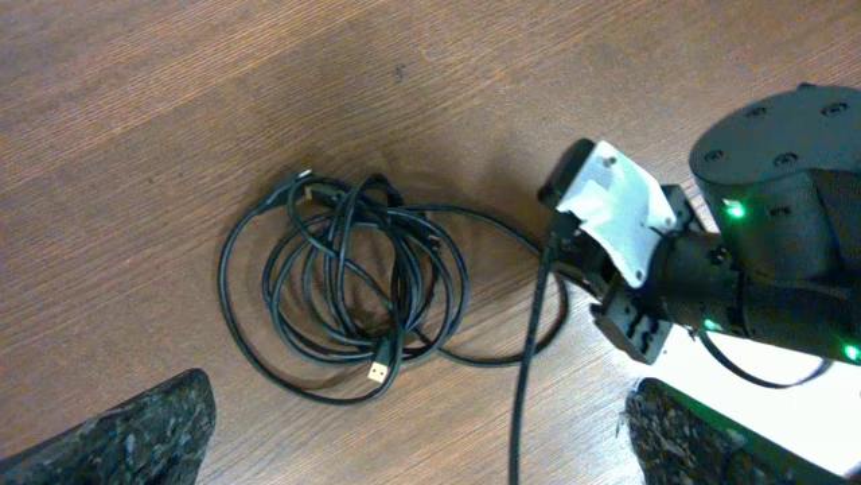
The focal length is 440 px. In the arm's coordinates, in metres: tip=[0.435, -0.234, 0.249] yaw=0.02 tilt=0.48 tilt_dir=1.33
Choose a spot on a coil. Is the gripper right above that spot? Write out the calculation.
Coil: at (342, 291)
Going straight down, the gripper lands at: (387, 286)
Error right in the image: about -0.035 m
Error up in the image: about -0.003 m
Image right, in the arm's axes = (cos(yaw), sin(yaw)) = (cos(0.02), sin(0.02)) = (1.000, 0.020)
Image up, in the arm's axes = (-sin(yaw), cos(yaw)) = (-0.020, 1.000)
Move = error right * image right + error up * image up = -0.035 * (1.000, 0.020) + (-0.003) * (-0.020, 1.000) = (-0.035, -0.004) m
Target = tip + move = (0.435, -0.234) + (-0.035, -0.004) = (0.400, -0.238) m
Distance to move = sqrt((-0.035)^2 + (-0.004)^2) = 0.035 m
Lined up (within 0.02 m)? 0.035 >= 0.02, so no
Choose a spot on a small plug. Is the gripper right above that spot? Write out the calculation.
Small plug: at (381, 367)
Going straight down, the gripper lands at: (387, 286)
Error right in the image: about -0.004 m
Error up in the image: about -0.062 m
Image right, in the arm's axes = (cos(yaw), sin(yaw)) = (cos(0.02), sin(0.02)) = (1.000, 0.020)
Image up, in the arm's axes = (-sin(yaw), cos(yaw)) = (-0.020, 1.000)
Move = error right * image right + error up * image up = -0.004 * (1.000, 0.020) + (-0.062) * (-0.020, 1.000) = (-0.003, -0.062) m
Target = tip + move = (0.435, -0.234) + (-0.003, -0.062) = (0.432, -0.296) m
Distance to move = sqrt((-0.003)^2 + (-0.062)^2) = 0.062 m
Lined up (within 0.02 m)? 0.062 >= 0.02, so no
